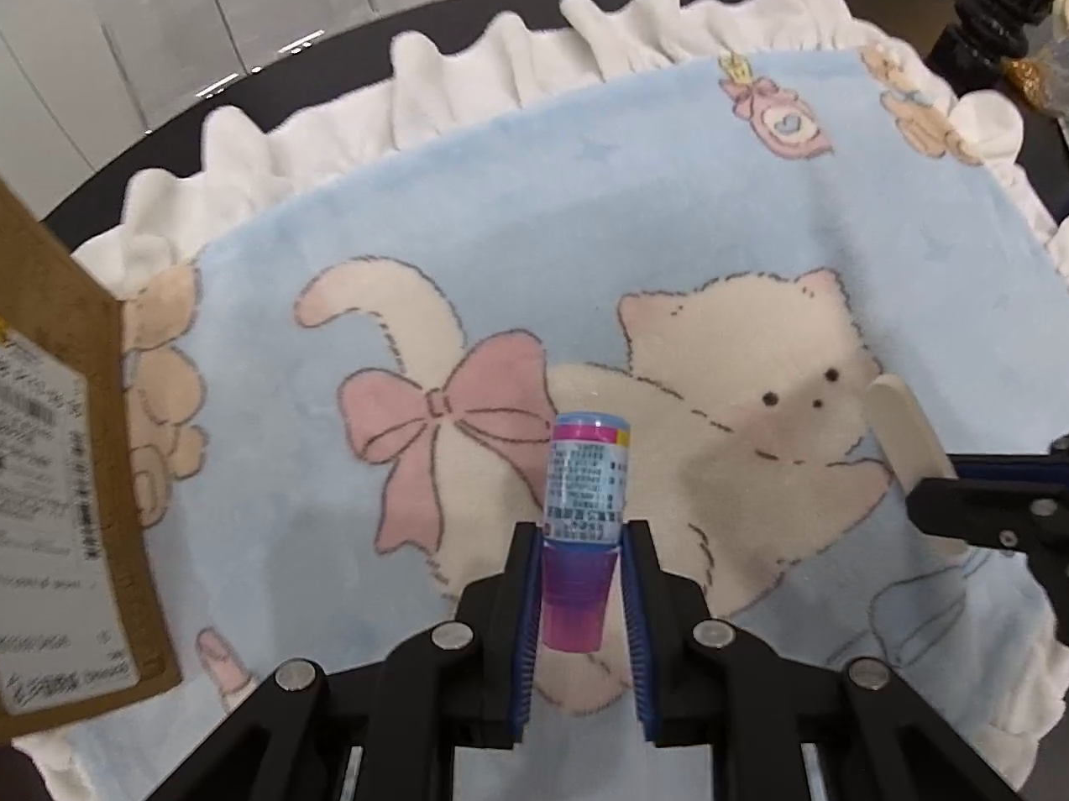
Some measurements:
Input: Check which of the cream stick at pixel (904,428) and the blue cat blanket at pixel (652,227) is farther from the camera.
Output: That would be the blue cat blanket.
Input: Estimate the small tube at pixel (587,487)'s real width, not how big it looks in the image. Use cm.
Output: It measures about 1.8 centimeters.
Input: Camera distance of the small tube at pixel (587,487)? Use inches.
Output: Estimated at 4.6 inches.
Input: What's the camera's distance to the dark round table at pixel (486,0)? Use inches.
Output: Somewhere near 11.7 inches.
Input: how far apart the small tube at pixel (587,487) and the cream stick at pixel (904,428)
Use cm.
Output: Around 9.7 centimeters.
